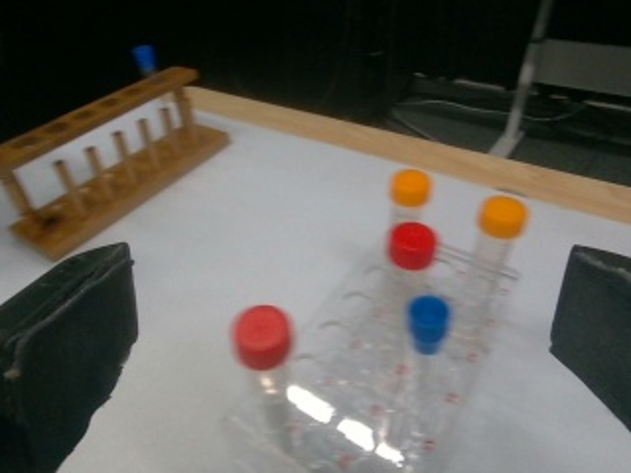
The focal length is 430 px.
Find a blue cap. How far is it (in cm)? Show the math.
Location: (428, 310)
Endpoints: (428, 296), (428, 353)
Apparent size = 353 - 296 = 57 px
Real size: about 2.2 cm
Distance = focal length * real size / apparent size = 430 * 2.2 / 57 = 16.6 cm
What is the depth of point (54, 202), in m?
0.420
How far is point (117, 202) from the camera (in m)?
0.411
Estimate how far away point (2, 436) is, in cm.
5.8
